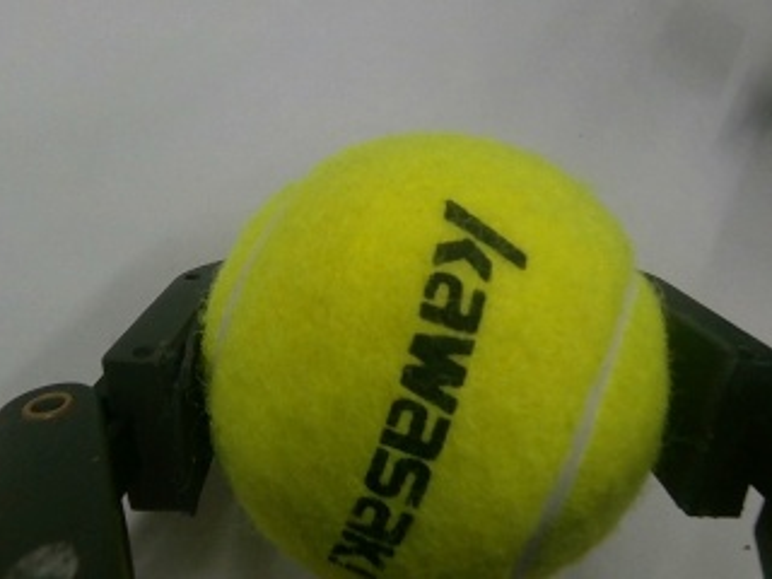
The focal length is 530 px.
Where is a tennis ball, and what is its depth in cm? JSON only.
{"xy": [433, 343], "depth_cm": 4.3}
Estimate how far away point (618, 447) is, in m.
0.047
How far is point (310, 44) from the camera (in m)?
0.154
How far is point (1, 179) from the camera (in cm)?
11.8
